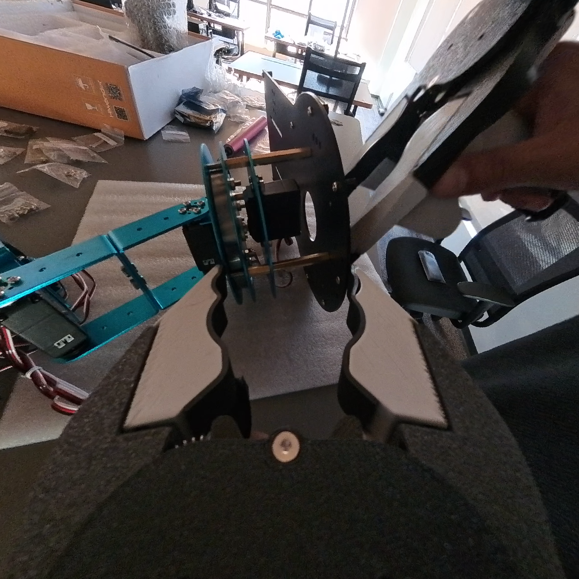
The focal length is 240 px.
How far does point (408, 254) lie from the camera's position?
1354 millimetres

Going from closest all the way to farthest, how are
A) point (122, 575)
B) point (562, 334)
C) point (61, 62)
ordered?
point (122, 575) < point (562, 334) < point (61, 62)

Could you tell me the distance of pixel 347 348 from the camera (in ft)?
0.264

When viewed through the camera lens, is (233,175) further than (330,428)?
Yes

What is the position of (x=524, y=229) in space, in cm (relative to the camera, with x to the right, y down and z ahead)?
(112.5, -28.5, 116.4)

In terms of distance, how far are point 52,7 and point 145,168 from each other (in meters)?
0.461

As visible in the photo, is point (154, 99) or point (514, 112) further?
point (154, 99)

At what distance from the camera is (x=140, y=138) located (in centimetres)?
37.0

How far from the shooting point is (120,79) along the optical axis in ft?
1.029

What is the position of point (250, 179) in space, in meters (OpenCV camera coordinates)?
(-0.024, -0.069, 0.152)

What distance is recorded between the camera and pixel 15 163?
291 millimetres

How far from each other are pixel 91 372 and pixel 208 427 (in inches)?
6.12

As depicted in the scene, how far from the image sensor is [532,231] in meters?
1.135

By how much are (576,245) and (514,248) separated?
0.699 ft

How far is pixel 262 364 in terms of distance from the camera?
0.653 feet

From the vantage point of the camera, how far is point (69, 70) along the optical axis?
312mm

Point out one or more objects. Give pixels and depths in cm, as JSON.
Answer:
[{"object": "black servo", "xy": [275, 210], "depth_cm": 16.3}, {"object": "black plate", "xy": [332, 194], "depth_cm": 13.6}, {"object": "office chair", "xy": [438, 282], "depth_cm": 126.2}, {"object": "table", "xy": [150, 166], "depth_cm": 33.8}, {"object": "cardboard box", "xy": [62, 84], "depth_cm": 32.6}]

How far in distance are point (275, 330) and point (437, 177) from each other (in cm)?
16.1
